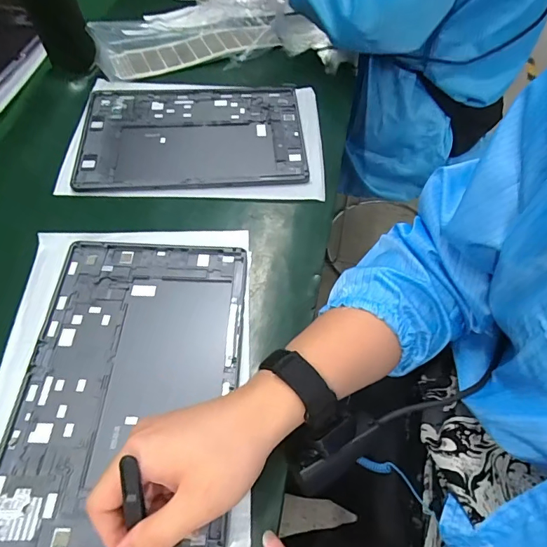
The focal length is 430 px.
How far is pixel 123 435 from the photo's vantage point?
33.4 cm

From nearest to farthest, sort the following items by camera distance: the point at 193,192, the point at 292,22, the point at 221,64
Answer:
the point at 193,192, the point at 221,64, the point at 292,22

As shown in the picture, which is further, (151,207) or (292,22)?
(292,22)

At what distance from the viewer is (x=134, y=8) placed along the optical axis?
664 millimetres

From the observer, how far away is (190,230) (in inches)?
17.40

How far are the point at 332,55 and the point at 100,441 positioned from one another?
0.57 m

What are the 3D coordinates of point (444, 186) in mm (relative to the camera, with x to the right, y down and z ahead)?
(140, -71, 343)

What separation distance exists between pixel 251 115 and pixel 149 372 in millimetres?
346

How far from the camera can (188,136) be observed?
20.61 inches

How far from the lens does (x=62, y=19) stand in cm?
53.7

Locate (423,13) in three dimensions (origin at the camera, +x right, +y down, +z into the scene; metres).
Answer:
(0.200, -0.345, 0.561)

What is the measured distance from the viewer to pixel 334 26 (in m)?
0.55

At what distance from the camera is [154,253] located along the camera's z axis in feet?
1.40

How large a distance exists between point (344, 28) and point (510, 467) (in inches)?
20.64

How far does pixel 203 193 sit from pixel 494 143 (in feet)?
0.96

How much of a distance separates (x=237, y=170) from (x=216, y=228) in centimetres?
8.4

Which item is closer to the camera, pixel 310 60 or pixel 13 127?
pixel 13 127

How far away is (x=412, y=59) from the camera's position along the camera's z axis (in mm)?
691

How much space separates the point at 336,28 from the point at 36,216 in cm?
42.8

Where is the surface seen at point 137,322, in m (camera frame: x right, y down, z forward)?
(-0.119, 0.043, 0.386)

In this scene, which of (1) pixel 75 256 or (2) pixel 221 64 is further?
(2) pixel 221 64

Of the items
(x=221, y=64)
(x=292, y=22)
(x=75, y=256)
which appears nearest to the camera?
(x=75, y=256)

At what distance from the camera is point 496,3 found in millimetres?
611
